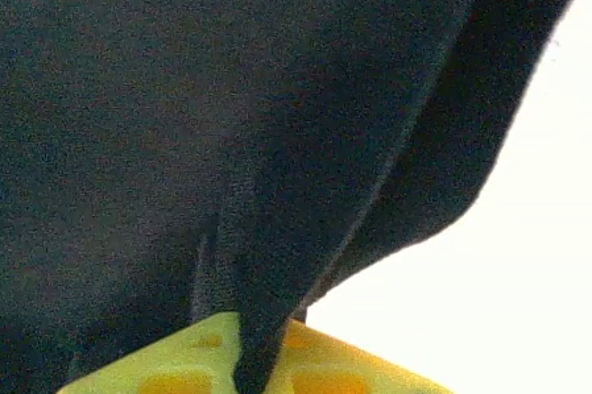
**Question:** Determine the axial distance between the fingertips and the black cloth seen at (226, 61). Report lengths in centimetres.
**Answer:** around 7.5 centimetres

